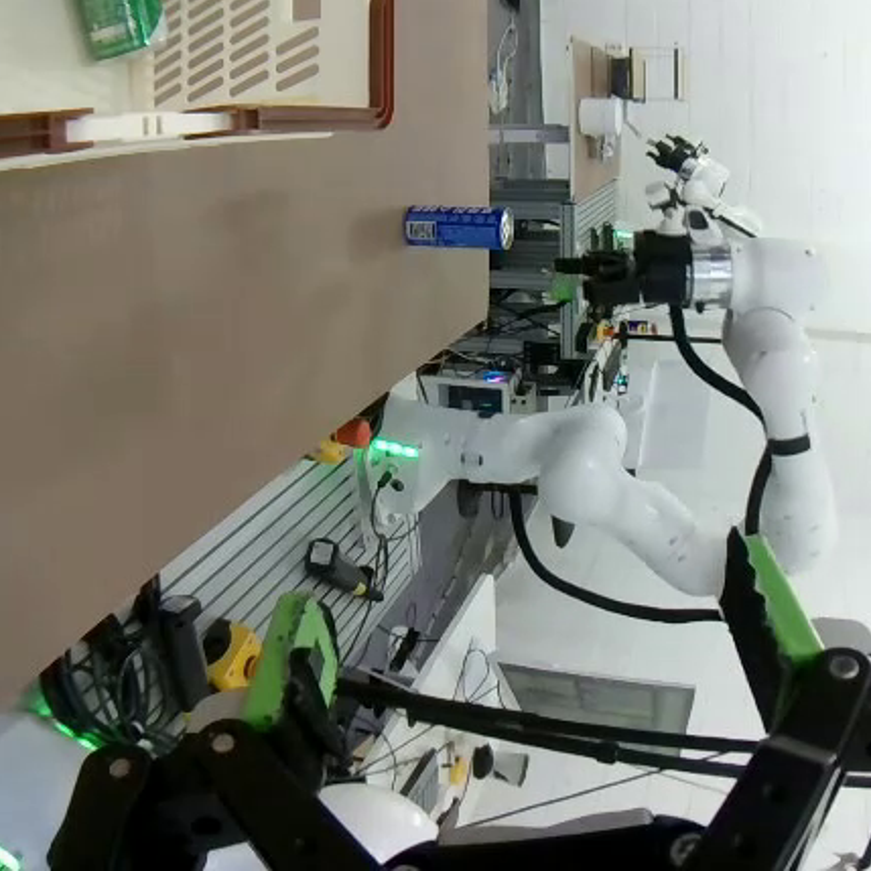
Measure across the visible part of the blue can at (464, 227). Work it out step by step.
Real size ≈ 13.6 cm
Opposite edges: (404, 226), (512, 229)
Apparent size = √((512 - 404)² + (229 - 226)²) = 108 px
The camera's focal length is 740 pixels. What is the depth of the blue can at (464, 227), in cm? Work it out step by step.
Distance = focal length · real size / apparent size = 740 · 13.6 / 108 = 93.2 cm
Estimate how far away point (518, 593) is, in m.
3.962
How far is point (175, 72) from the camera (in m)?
0.430
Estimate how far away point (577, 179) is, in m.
2.561
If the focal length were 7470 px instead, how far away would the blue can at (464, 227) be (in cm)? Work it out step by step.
Distance = focal length · real size / apparent size = 7470 · 13.6 / 108 = 940.7 cm
